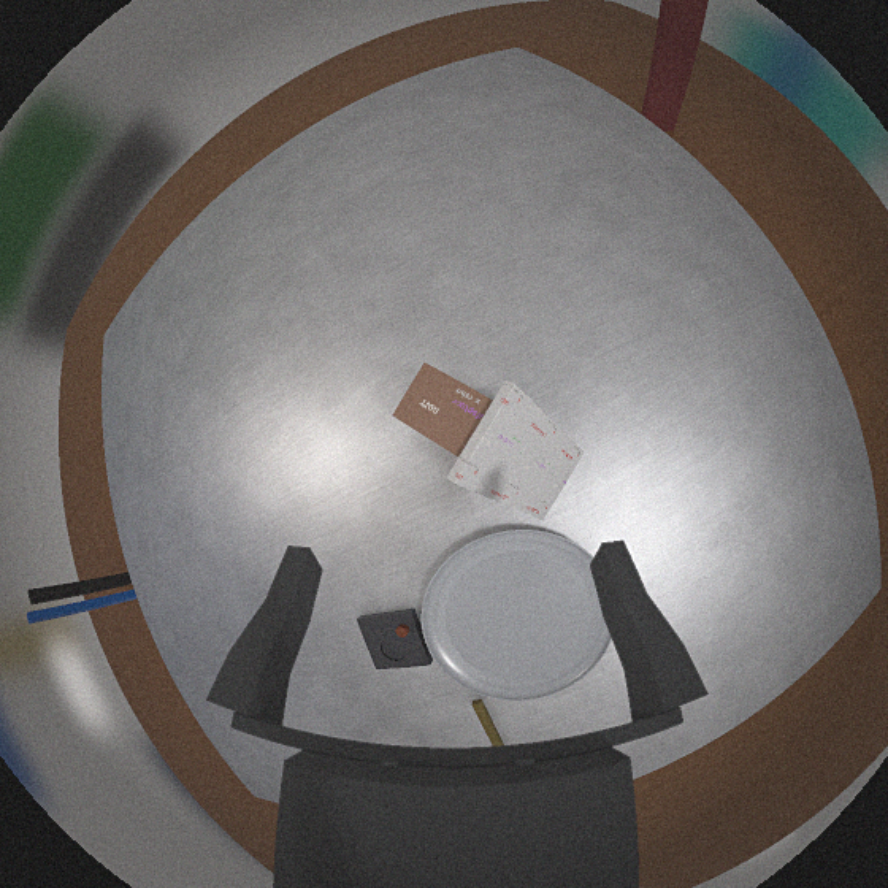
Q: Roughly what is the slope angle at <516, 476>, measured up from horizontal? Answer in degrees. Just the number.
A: 55
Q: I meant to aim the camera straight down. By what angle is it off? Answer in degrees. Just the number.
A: 13
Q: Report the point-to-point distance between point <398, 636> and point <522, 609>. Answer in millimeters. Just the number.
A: 126
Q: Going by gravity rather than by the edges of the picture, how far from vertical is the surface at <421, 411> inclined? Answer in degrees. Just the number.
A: 90
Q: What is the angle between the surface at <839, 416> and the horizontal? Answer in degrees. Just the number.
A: 0
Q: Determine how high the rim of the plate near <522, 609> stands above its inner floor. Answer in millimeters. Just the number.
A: 11
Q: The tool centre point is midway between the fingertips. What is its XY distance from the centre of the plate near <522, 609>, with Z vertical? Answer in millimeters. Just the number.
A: 113
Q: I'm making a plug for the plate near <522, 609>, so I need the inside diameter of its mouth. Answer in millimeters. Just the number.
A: 181
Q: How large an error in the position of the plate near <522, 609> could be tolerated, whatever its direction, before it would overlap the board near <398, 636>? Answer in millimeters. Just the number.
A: 6
